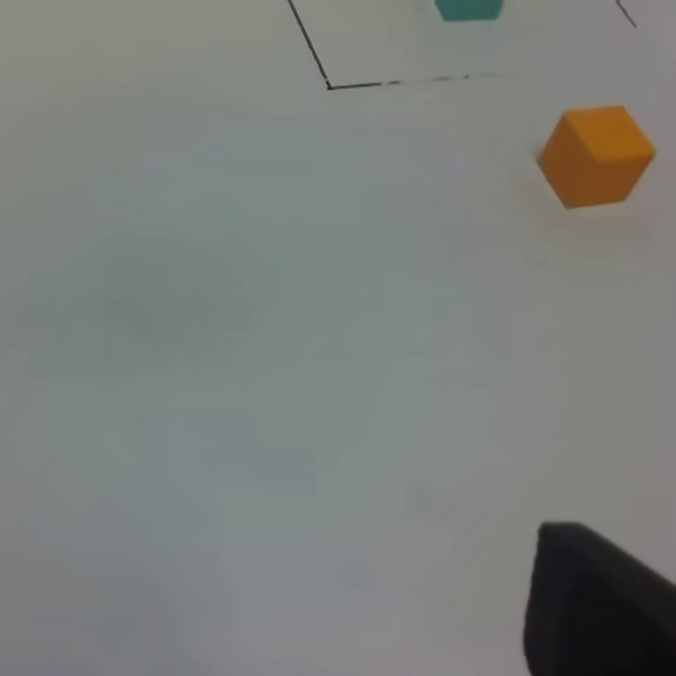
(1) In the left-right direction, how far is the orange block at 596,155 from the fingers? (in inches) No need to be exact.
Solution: 8 in to the right
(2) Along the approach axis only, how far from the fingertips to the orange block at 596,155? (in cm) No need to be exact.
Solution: 37 cm
